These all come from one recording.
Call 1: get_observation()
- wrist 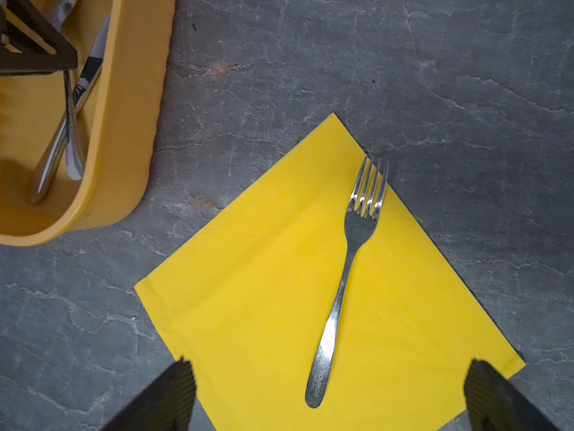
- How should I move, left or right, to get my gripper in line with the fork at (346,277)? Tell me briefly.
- Right, that's it.
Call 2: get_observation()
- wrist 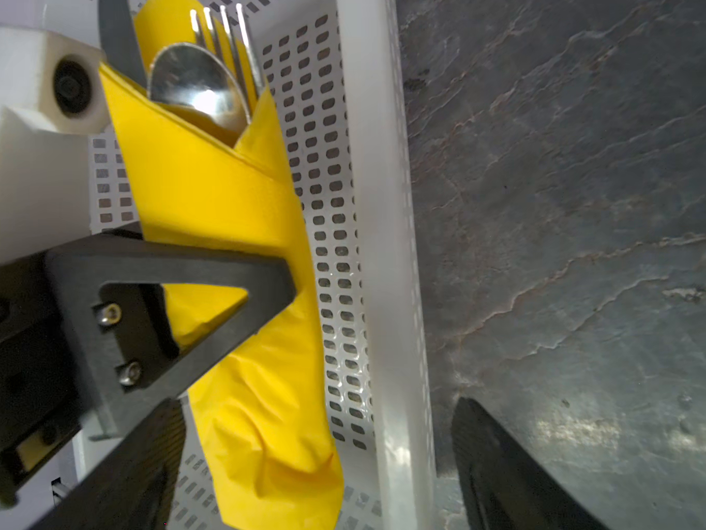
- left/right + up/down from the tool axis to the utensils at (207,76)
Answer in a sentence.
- I'd say 0.034 m to the left and 0.075 m up.
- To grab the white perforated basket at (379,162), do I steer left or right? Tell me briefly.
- From what I can see, right.
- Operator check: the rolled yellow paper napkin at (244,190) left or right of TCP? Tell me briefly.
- Looks like left.
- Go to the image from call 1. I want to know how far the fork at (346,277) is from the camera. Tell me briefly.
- 0.222 m.
